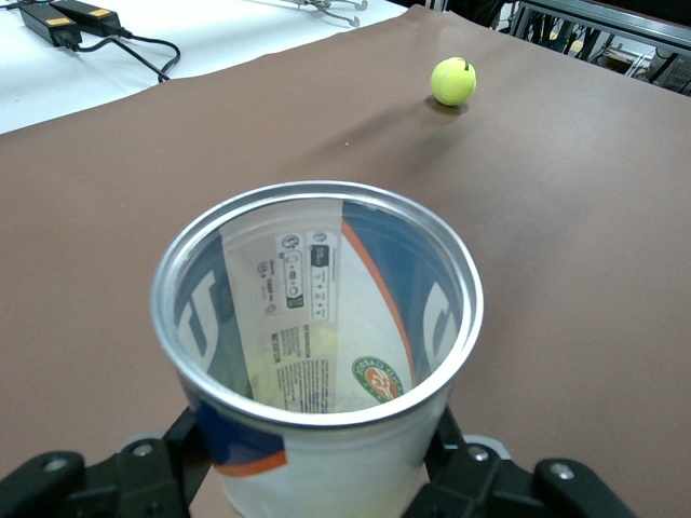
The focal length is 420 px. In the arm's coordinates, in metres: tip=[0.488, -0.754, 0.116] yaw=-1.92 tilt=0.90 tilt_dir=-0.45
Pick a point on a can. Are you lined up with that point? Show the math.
Can: at (317, 304)
Going straight down, the gripper lands at: (308, 509)
Error right in the picture ≈ -0.006 m, after correcting for the viewing angle (in raw pixels, the point is right of the landing spot)
Error up in the picture ≈ 0.023 m
Picture right, in the arm's axes = (cos(yaw), sin(yaw)) = (cos(-1.92), sin(-1.92)) = (-0.342, -0.940)
Picture up, in the arm's axes = (-sin(yaw), cos(yaw)) = (0.940, -0.342)
Move = error right × picture right + error up × picture up = -0.006 × (-0.342, -0.940) + 0.023 × (0.940, -0.342) = (0.024, -0.002) m
Target = tip + move = (0.488, -0.754) + (0.024, -0.002) = (0.512, -0.756) m
Length of the move = √(0.024² + (-0.002)²) = 0.024 m
Lined up (within 0.02 m)? 0.024 ≥ 0.02, so no
